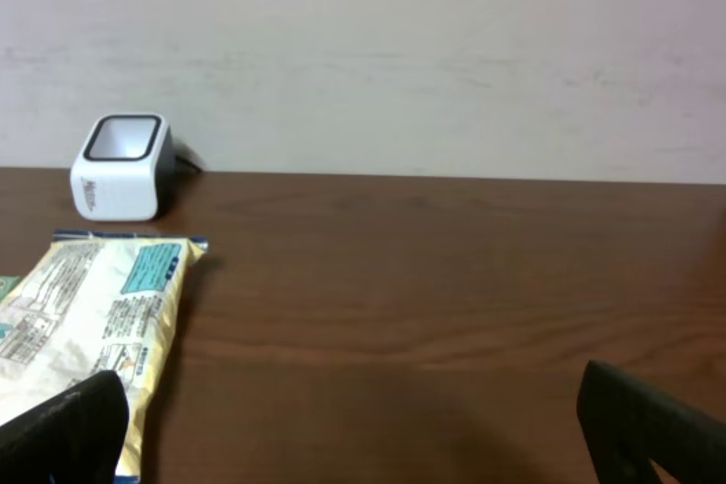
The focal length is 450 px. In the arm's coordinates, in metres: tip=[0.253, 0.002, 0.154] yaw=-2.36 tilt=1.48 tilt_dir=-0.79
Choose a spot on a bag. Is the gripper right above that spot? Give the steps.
Bag: pixel (58, 337)
Spot straight below the gripper: below the picture
Error right in the picture ≈ -0.186 m
Error up in the picture ≈ 0.155 m
Picture right, in the arm's axes = (cos(yaw), sin(yaw)) = (cos(-2.36), sin(-2.36)) = (-0.710, -0.704)
Picture up, in the arm's axes = (-sin(yaw), cos(yaw)) = (0.704, -0.710)
Move = error right × picture right + error up × picture up = -0.186 × (-0.710, -0.704) + 0.155 × (0.704, -0.710) = (0.241, 0.021) m
New position = tip + move = (0.253, 0.002) + (0.241, 0.021) = (0.494, 0.023) m
Length of the move = √(0.241² + 0.021²) = 0.242 m
Lined up (within 0.02 m)? 0.242 ≥ 0.02, so no
